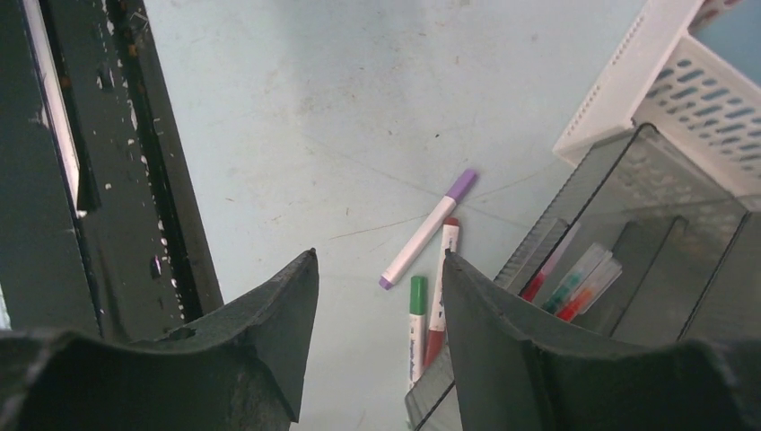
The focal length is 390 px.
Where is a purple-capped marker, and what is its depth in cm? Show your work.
Pixel: (428, 229)
Endpoints: (383, 286), (475, 169)
Size in pixels = sqrt((475 - 383)**2 + (286 - 169)**2) = 149 px
True size ~ 12.4 cm
Depth = focal length * true size / size in pixels = 390 * 12.4 / 149 = 32.5 cm
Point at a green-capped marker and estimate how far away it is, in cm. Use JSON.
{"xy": [417, 313], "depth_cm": 31.1}
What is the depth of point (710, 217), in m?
0.265
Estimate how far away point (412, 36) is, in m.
0.337
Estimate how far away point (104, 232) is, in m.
0.296
